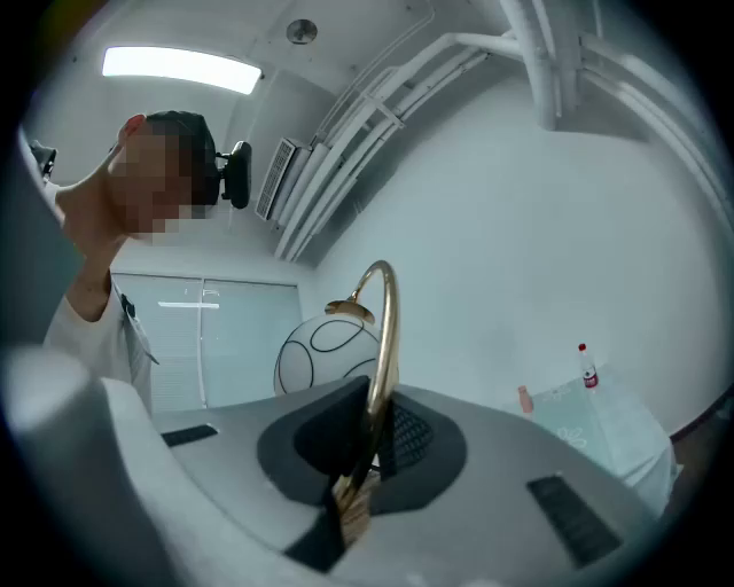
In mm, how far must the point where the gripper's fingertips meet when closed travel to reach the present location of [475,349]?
1095

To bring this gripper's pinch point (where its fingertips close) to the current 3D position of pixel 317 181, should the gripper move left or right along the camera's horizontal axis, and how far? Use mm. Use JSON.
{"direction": "left", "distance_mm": 475}

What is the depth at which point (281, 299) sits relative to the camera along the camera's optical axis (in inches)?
82.16

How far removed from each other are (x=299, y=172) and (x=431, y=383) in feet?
7.146

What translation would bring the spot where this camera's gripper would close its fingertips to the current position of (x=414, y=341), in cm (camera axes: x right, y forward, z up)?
(36.4, 114.4, -32.6)

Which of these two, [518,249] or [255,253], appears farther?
[255,253]

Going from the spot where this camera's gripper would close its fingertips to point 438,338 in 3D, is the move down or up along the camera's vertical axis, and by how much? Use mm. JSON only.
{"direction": "down", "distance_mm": 275}

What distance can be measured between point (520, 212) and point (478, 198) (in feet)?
0.930

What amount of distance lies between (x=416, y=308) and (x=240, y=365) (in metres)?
1.785

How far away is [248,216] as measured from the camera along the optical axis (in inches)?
85.87

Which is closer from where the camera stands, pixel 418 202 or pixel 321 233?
pixel 418 202

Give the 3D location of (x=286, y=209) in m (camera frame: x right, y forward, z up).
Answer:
(-0.911, 1.753, 0.920)

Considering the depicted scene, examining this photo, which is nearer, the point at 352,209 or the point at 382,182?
the point at 382,182

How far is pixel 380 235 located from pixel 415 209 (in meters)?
0.420

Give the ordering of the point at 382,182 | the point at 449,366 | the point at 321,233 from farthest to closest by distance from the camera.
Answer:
the point at 321,233
the point at 382,182
the point at 449,366

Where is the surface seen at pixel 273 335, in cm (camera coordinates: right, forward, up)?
(-107.5, 182.8, -51.5)

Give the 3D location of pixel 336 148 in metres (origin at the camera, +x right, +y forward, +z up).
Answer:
(-0.261, 1.239, 1.225)

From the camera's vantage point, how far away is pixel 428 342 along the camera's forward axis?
1.167 metres

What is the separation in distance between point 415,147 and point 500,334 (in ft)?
5.537

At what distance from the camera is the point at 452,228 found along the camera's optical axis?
1.086 meters

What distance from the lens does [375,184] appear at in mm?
1703

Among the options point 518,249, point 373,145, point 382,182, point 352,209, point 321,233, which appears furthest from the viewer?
point 321,233

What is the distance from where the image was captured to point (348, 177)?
152.8cm

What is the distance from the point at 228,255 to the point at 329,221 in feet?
4.724

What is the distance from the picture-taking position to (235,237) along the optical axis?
1978 mm

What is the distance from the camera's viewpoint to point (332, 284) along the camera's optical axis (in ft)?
7.149

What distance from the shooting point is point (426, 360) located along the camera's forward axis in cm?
116.5
